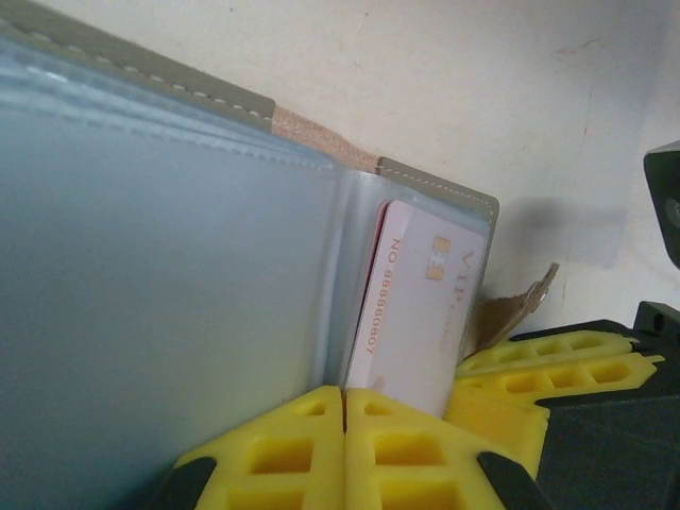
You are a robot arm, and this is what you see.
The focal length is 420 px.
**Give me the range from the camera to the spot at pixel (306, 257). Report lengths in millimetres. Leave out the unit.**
84

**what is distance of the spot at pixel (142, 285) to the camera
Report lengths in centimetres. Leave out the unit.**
6.0

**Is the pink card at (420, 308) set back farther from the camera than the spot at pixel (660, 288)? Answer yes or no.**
No

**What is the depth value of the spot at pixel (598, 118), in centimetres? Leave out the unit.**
18.4

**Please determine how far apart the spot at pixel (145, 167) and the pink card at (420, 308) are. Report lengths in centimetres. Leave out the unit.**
7.3

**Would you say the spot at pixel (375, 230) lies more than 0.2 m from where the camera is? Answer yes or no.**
No

